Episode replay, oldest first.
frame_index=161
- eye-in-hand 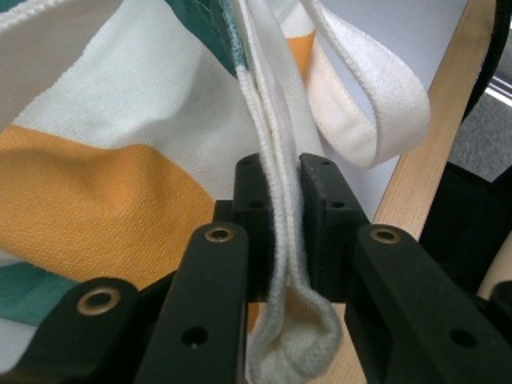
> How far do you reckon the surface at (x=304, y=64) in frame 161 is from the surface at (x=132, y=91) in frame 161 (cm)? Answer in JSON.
{"answer_cm": 8.5}
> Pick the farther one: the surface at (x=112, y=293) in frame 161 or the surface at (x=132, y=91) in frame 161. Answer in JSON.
{"answer": "surface at (x=132, y=91) in frame 161"}
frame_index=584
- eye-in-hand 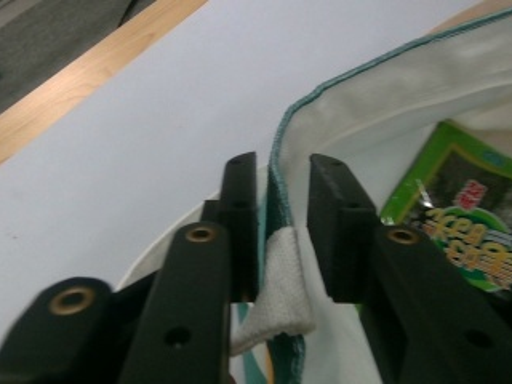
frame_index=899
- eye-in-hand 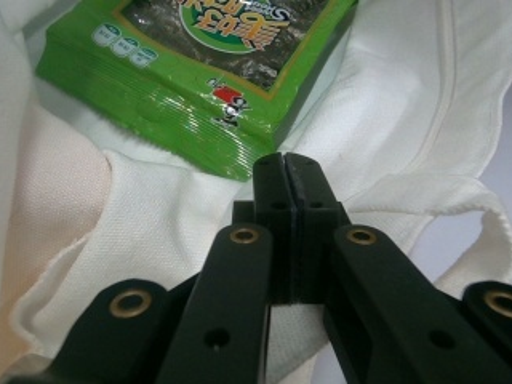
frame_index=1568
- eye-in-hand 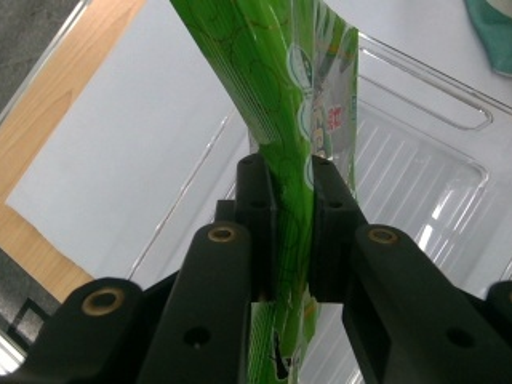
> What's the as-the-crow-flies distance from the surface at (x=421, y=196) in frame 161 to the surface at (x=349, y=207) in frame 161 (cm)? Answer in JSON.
{"answer_cm": 13.9}
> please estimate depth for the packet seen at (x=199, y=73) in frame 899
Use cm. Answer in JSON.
{"answer_cm": 15.9}
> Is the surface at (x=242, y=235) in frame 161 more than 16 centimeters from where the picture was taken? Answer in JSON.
{"answer": false}
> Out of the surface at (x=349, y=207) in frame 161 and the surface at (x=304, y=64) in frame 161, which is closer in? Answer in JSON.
{"answer": "surface at (x=349, y=207) in frame 161"}
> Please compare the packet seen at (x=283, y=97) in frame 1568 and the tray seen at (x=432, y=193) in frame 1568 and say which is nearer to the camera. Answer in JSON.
{"answer": "packet"}
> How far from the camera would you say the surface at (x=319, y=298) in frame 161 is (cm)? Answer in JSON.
{"answer_cm": 8.5}
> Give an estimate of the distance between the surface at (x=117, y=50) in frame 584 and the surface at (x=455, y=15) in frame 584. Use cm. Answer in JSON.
{"answer_cm": 30.9}
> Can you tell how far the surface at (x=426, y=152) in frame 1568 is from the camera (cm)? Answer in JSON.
{"answer_cm": 24.1}
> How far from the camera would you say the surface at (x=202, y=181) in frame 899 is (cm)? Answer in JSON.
{"answer_cm": 13.8}
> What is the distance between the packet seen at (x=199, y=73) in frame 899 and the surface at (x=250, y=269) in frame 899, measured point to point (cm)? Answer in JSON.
{"answer_cm": 11.8}
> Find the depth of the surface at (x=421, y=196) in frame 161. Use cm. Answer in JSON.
{"answer_cm": 20.2}
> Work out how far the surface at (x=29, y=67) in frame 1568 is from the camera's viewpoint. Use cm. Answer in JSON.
{"answer_cm": 108.8}
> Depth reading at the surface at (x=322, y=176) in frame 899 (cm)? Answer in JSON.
{"answer_cm": 9.9}
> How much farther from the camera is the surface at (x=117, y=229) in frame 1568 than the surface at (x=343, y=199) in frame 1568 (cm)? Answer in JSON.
{"answer_cm": 18.4}
